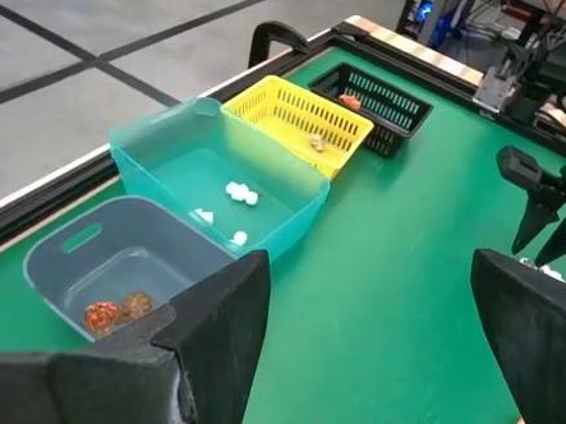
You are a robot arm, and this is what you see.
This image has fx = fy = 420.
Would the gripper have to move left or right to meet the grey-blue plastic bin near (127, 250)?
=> My answer: left.
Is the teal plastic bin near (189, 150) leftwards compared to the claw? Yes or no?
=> Yes.
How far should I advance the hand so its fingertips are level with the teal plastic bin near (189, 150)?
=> 14.7 inches.
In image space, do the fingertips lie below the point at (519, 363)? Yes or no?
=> No.
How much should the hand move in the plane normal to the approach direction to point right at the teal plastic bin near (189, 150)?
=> Aligning the claw with the teal plastic bin near (189, 150) in gripper coordinates takes 7.0 inches left and 2.2 inches down.
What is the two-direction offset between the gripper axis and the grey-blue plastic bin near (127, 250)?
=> Move the gripper 7.7 inches left and 4.5 inches down.
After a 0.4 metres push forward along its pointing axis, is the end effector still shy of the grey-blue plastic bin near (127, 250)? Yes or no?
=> No.
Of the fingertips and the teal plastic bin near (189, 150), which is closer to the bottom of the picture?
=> The fingertips are closer to the bottom edge than the teal plastic bin near (189, 150).
